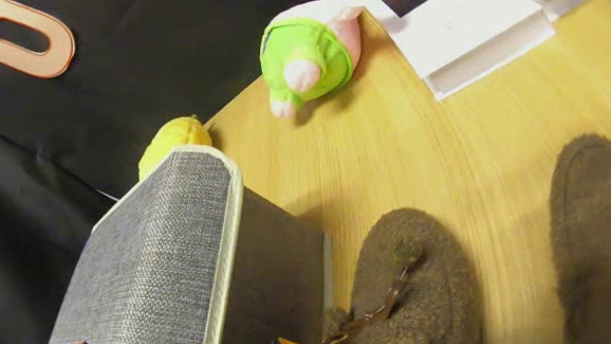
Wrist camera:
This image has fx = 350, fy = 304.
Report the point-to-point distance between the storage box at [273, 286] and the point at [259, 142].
I'd say 34.7 cm.
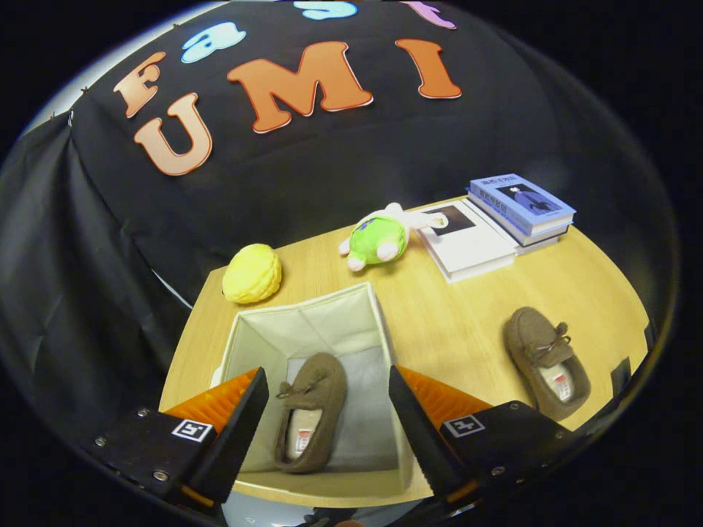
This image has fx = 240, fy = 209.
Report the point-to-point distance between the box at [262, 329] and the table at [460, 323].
I'd say 31.4 cm.
